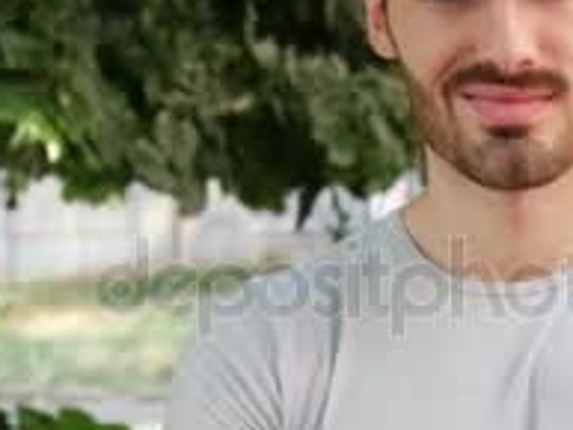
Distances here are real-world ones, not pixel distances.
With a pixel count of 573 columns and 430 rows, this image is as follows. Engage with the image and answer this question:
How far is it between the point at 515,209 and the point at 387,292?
5.3 inches

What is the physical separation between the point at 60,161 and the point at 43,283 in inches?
1039

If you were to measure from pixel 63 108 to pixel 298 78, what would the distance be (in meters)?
0.75

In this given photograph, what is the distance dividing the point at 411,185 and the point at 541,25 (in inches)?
207

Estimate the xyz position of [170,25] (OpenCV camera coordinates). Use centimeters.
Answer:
(-26, -42, 589)

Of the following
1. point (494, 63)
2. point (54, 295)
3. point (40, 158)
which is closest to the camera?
point (494, 63)

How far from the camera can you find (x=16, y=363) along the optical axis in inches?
858

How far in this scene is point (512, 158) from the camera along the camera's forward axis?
7.44ft

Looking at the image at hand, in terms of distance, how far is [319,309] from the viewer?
236 centimetres

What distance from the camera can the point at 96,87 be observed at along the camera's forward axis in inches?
215

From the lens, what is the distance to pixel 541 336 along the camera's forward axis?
7.35ft

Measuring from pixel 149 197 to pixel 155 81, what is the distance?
0.47 metres

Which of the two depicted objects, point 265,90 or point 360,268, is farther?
point 265,90

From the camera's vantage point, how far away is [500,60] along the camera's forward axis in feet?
7.35

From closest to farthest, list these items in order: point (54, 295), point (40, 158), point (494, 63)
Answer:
point (494, 63), point (40, 158), point (54, 295)

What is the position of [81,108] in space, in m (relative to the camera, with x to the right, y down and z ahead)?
(-0.41, -0.22, 5.39)

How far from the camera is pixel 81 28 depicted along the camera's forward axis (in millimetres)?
5579

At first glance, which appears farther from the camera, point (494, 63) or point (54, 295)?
point (54, 295)

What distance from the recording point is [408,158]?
6.02 metres

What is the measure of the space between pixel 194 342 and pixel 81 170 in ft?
11.0

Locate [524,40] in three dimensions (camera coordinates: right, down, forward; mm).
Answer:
(200, -147, 2240)

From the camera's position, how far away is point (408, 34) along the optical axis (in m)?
2.30
